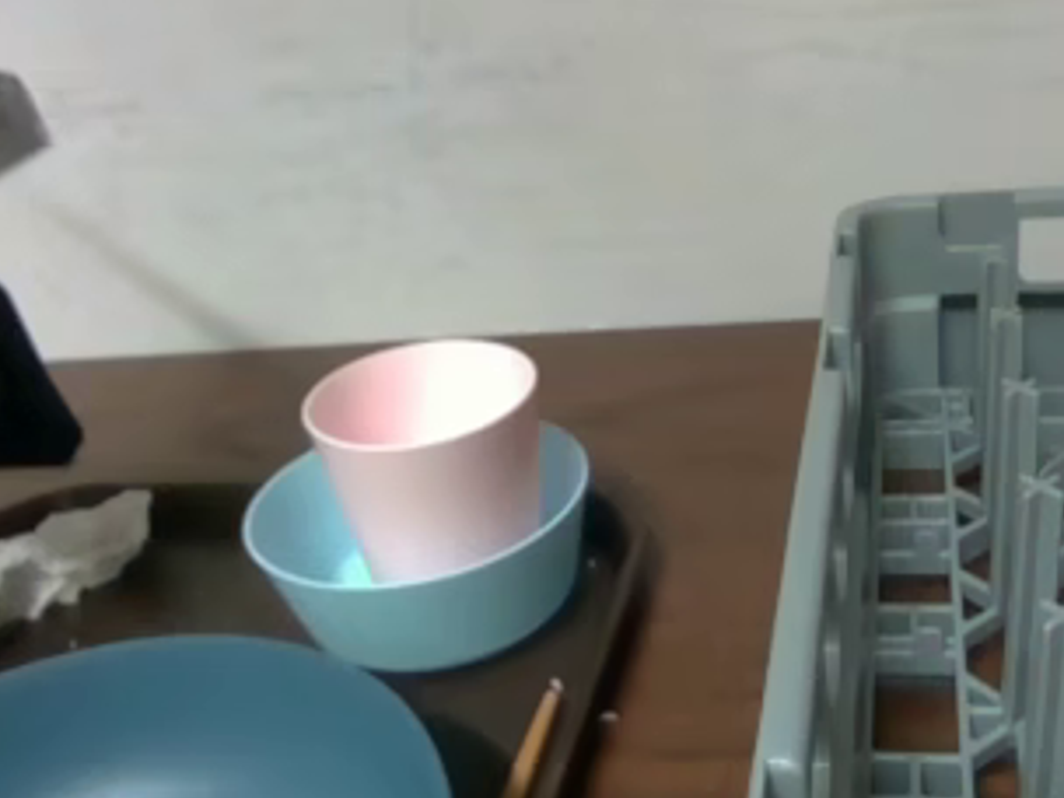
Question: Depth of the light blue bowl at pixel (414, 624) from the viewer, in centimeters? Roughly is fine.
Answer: about 36 cm

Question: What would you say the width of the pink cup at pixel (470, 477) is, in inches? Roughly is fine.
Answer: about 3 in

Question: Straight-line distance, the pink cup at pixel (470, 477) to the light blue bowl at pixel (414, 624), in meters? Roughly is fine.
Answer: about 0.05 m

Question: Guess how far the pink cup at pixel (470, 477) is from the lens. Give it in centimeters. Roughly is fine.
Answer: about 35 cm

